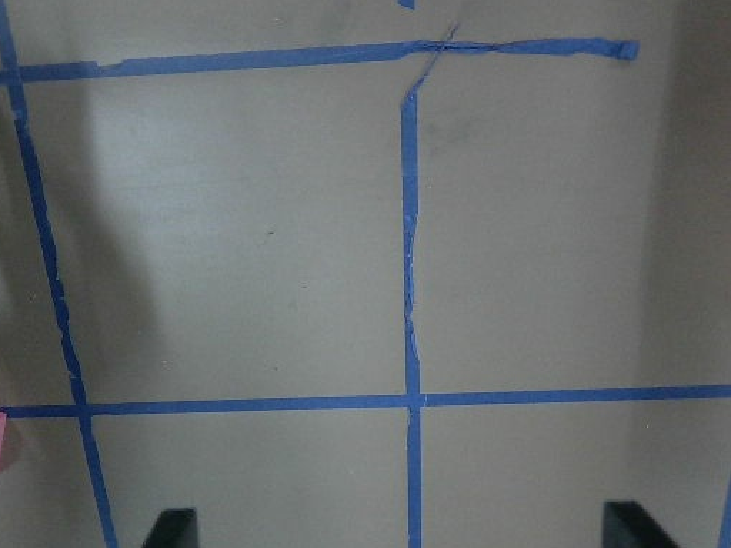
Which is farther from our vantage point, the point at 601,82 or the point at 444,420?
the point at 444,420

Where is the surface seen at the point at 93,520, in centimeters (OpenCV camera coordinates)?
(-21.5, 19.4, 51.4)

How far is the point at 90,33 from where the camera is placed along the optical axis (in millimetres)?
395

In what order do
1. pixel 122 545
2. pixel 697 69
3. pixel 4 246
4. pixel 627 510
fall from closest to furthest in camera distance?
pixel 627 510 → pixel 697 69 → pixel 4 246 → pixel 122 545

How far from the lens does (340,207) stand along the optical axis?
0.43 metres

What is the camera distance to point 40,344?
1.522ft

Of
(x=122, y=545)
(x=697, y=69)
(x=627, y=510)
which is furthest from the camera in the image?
(x=122, y=545)

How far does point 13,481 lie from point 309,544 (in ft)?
0.77

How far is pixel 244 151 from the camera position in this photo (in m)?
0.42

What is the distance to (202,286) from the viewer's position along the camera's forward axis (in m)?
0.45

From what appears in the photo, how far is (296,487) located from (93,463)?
0.15 metres

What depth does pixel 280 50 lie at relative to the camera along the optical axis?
15.66 inches

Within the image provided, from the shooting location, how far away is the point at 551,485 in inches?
19.56

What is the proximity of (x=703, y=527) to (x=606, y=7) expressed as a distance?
15.14 inches

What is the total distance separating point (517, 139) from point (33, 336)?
14.00 inches

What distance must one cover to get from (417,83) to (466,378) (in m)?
0.20

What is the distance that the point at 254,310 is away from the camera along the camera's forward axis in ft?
1.49

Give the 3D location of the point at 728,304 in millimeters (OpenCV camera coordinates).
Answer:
(242, 21, 448)

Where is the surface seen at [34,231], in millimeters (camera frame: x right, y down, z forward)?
(-221, -28, 436)

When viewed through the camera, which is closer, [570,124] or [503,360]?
[570,124]

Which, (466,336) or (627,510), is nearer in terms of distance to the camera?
(627,510)

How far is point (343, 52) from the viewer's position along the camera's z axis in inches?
15.66

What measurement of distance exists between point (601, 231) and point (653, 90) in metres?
0.09
